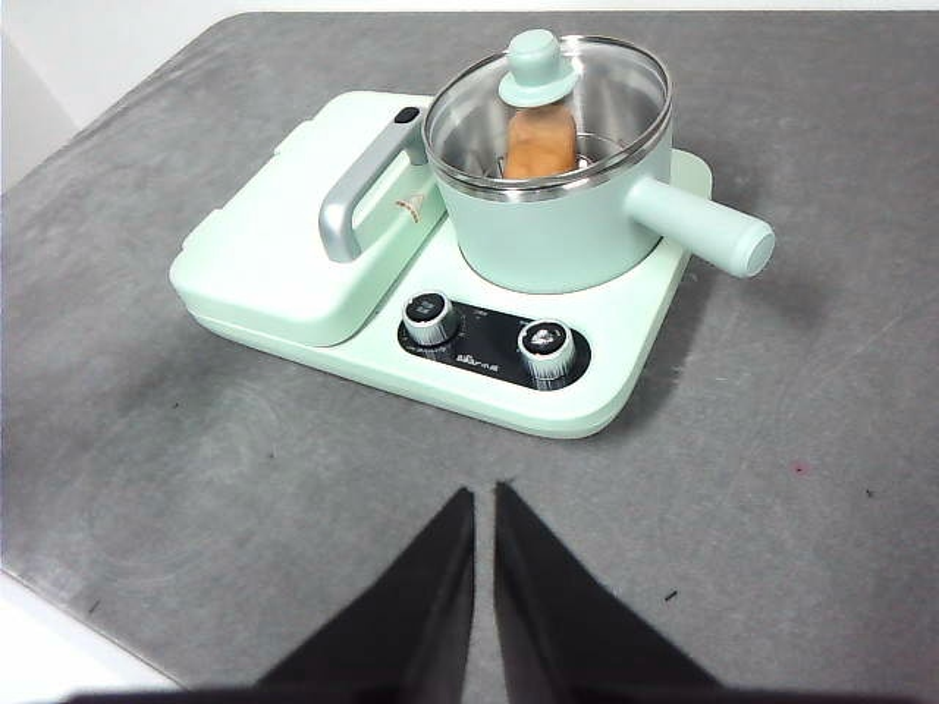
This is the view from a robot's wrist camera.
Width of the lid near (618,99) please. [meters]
I'd say 0.096 m.
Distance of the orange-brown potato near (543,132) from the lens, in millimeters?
Depth: 411 mm.
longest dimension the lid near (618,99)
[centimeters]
I make the lid near (618,99) about 15.0 cm.
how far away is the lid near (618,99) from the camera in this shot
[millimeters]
Approximately 434 mm.
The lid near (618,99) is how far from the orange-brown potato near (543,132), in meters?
Roughly 0.063 m.
